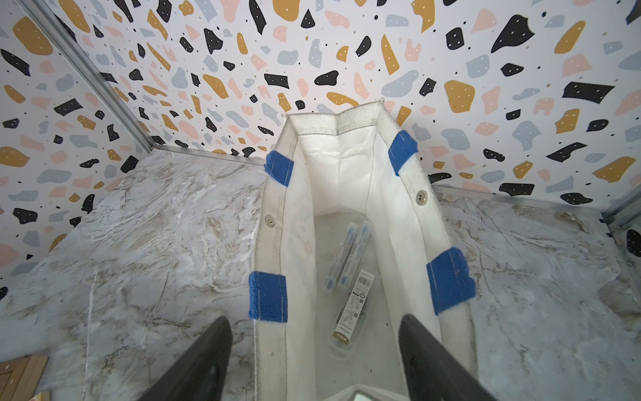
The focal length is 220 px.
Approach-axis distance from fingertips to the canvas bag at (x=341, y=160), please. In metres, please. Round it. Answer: roughly 0.28m
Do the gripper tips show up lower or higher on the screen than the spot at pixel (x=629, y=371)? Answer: higher
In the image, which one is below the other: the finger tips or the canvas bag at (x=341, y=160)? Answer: the finger tips
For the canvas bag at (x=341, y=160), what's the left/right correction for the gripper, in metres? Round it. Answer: 0.04m to the right
